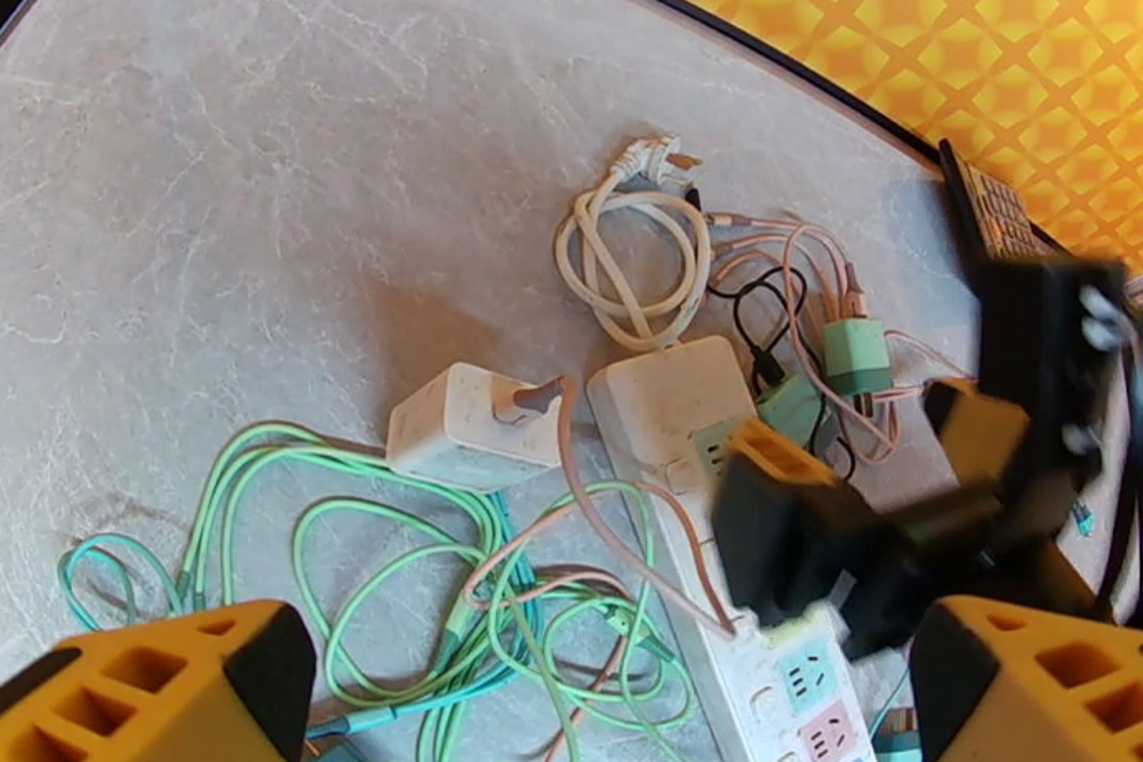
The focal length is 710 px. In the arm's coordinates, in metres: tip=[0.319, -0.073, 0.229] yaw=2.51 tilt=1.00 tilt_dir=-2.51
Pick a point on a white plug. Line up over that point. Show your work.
White plug: at (476, 431)
Spot straight below the gripper: (382, 608)
Offset right in the image ≈ 0.020 m
Offset up in the image ≈ 0.068 m
Image right, in the arm's axes = (cos(yaw), sin(yaw)) = (cos(2.51), sin(2.51)) = (-0.807, 0.590)
Image up, in the arm's axes = (-sin(yaw), cos(yaw)) = (-0.590, -0.807)
Move = offset right × image right + offset up × image up = 0.020 × (-0.807, 0.590) + 0.068 × (-0.590, -0.807) = (-0.056, -0.043) m
Target = tip + move = (0.319, -0.073) + (-0.056, -0.043) = (0.263, -0.116) m
Length of the move = √((-0.056)² + (-0.043)²) = 0.071 m
Lined up before the move (within 0.02 m)? 0.071 ≥ 0.02, so no
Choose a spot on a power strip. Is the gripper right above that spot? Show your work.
Power strip: at (776, 691)
Spot straight below the gripper: (382, 608)
Offset right in the image ≈ 0.185 m
Offset up in the image ≈ -0.043 m
Image right, in the arm's axes = (cos(yaw), sin(yaw)) = (cos(2.51), sin(2.51)) = (-0.807, 0.590)
Image up, in the arm's axes = (-sin(yaw), cos(yaw)) = (-0.590, -0.807)
Move = offset right × image right + offset up × image up = 0.185 × (-0.807, 0.590) + (-0.043) × (-0.590, -0.807) = (-0.124, 0.144) m
Target = tip + move = (0.319, -0.073) + (-0.124, 0.144) = (0.195, 0.071) m
Length of the move = √((-0.124)² + 0.144²) = 0.190 m
Lined up (within 0.02 m)? 0.190 ≥ 0.02, so no
